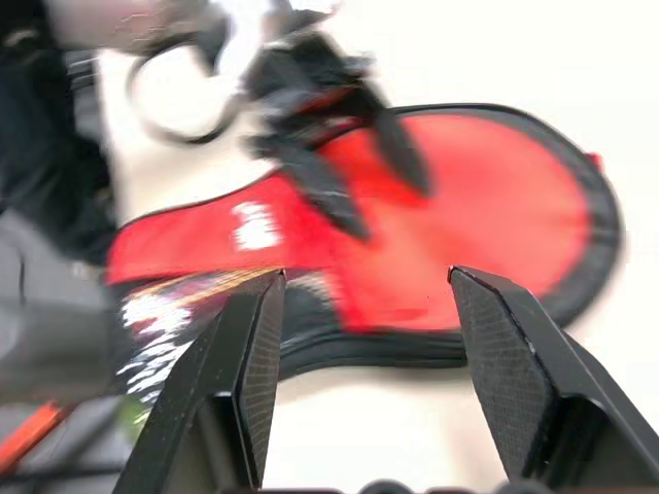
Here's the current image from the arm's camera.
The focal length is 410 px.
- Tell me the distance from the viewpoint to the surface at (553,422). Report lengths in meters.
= 0.062
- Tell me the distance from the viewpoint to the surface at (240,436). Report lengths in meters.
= 0.064
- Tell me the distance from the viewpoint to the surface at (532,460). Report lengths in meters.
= 0.067
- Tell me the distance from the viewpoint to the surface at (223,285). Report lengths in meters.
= 0.223
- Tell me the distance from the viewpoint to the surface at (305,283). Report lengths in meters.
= 0.214
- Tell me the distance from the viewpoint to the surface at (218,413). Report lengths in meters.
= 0.062
